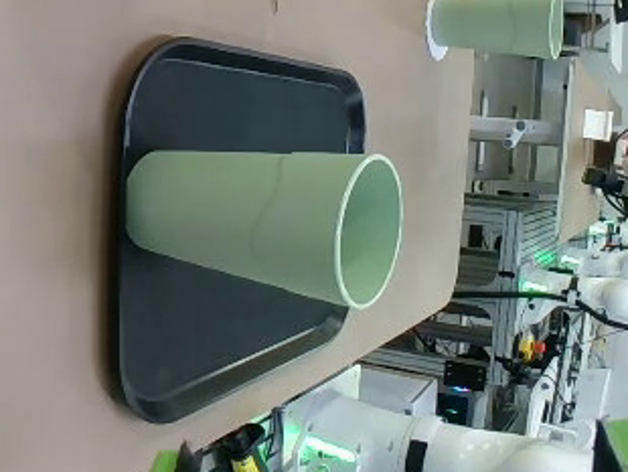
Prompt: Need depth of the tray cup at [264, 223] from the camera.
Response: Maybe 39.1 cm.

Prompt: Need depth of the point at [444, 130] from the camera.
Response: Maybe 99.0 cm.

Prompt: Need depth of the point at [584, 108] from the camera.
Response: Maybe 232.3 cm.

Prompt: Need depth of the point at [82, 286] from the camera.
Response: Maybe 43.5 cm.

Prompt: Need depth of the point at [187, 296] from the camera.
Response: Maybe 52.8 cm.

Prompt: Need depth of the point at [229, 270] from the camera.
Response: Maybe 42.2 cm.

